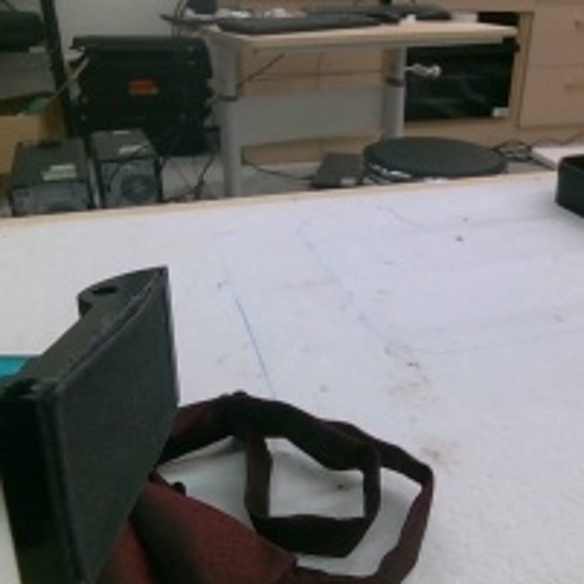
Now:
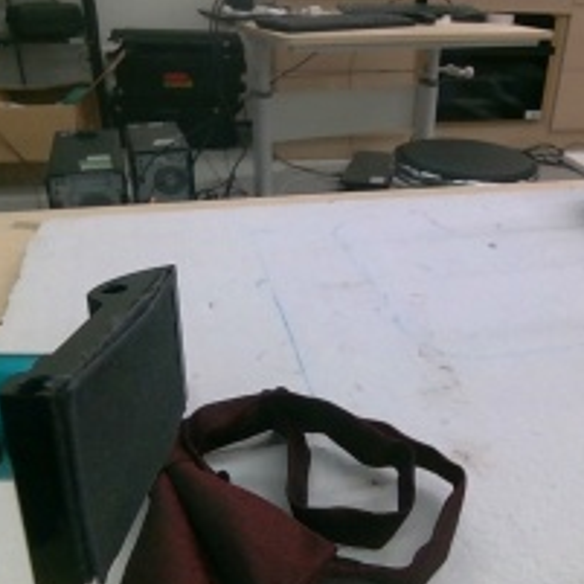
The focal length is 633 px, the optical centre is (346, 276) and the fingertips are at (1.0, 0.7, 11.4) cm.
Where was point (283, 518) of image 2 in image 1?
[239, 530]
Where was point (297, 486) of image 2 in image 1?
[257, 495]
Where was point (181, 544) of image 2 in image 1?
[130, 563]
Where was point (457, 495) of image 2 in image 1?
[425, 496]
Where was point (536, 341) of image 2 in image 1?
[505, 333]
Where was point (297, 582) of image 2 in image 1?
out of view
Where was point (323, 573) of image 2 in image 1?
out of view
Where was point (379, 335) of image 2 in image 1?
[344, 334]
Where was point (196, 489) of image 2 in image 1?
[146, 504]
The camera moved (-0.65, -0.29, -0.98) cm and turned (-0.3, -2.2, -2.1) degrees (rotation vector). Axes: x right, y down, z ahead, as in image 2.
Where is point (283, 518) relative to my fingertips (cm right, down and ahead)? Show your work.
Match in image 1: (239, 530)
Lens distortion: small
Corrected for the turn = (239, 530) rotated by (0.3, 2.2, 2.1) degrees = (255, 521)
Shift in x = 255 - 283 = -28 px
Pixels from centre = 255 - 346 = -91 px
Depth = (focal length * move right - pixels from centre * move ahead) / shift = (633 * (-0.65) - (-91) * (-0.98)) / (-28) = (-411.45 - 89.18) / (-28) = -500.63 / (-28) = 17.9 cm
Right of the camera = (x - centre x) * depth / focal length = (283 - 346) * 17.9 / 633 = -1.8 cm
Down from the camera = (y - centre y) * depth / focal length = (518 - 276) * 17.9 / 633 = 6.8 cm
From the fingertips = (right, down, depth) - fingertips = (-1.8, 6.8, 17.9) - (1.0, 0.7, 11.4) = (-2.8, 6.1, 6.5) cm
Would closing now pinch that exact spot? no
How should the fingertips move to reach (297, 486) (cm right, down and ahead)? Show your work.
Match in image 1: (257, 495)
Lens distortion: small
Corrected for the turn = (257, 495) rotated by (0.3, 2.2, 2.1) degrees = (274, 487)
Shift in x = 274 - 297 = -23 px
Pixels from centre = 274 - 346 = -72 px
Depth = (focal length * move right - pixels from centre * move ahead) / shift = (633 * (-0.65) - (-72) * (-0.98)) / (-23) = (-411.45 - 70.56) / (-23) = -482.01 / (-23) = 21.0 cm
Right of the camera = (x - centre x) * depth / focal length = (297 - 346) * 21.0 / 633 = -1.6 cm
Down from the camera = (y - centre y) * depth / focal length = (486 - 276) * 21.0 / 633 = 7.0 cm
From the fingertips = (right, down, depth) - fingertips = (-1.6, 7.0, 21.0) - (1.0, 0.7, 11.4) = (-2.6, 6.3, 9.6) cm
Would closing now pinch that exact spot? no
